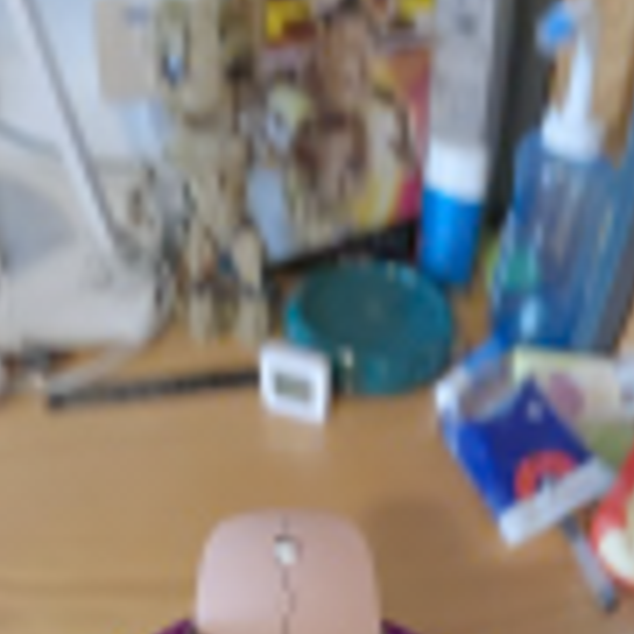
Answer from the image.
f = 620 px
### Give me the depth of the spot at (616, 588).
Close to 29.7 cm.

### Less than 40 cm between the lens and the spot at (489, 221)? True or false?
False.

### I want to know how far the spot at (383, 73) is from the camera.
The depth is 43.3 cm.

